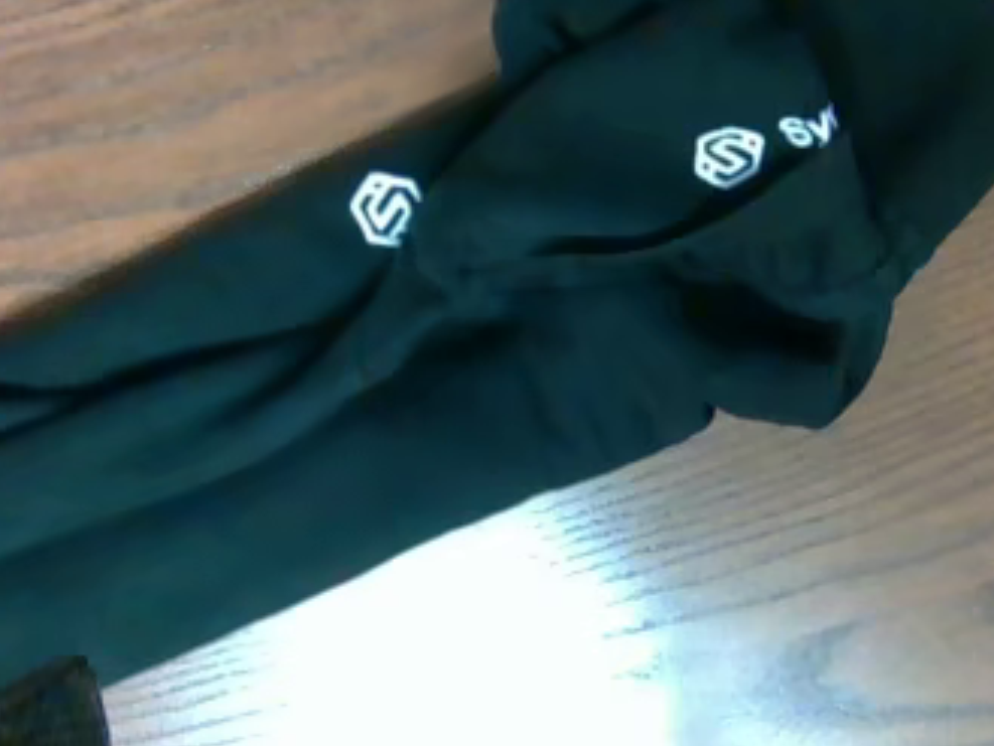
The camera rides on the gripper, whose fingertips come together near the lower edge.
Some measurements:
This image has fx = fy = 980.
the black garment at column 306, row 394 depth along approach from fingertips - 20.6 cm.
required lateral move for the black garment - Left.
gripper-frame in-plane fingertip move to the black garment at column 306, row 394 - 8.7 cm left, 6.3 cm down.
